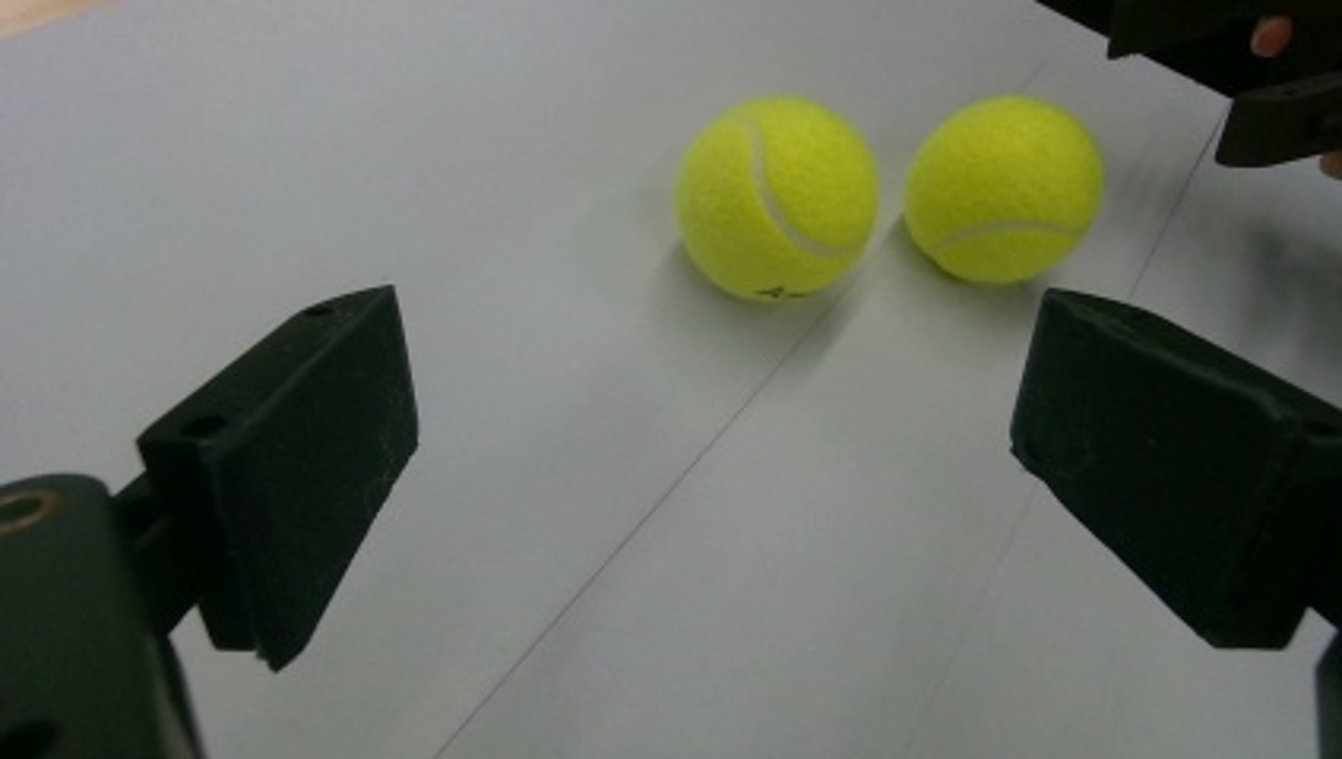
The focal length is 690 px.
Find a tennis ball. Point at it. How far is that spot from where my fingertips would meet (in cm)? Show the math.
Where the fingertips would meet: at (701, 349), depth ≈ 10.8 cm
Tennis ball: at (780, 181), depth ≈ 20.1 cm
Ahead = object depth - fingertip depth = 20.1 - 10.8 = 9.3 cm
Right of the fingertips ≈ 2.7 cm
Down from the fingertips ≈ -5.3 cm
Straight-line distance = sqrt(ahead^2 + right^2 + down^2) = sqrt(9.3^2 + 2.7^2 + (-5.3)^2) = 11.0 cm
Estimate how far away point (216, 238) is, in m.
0.224
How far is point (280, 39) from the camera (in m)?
0.281
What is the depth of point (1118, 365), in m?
0.076
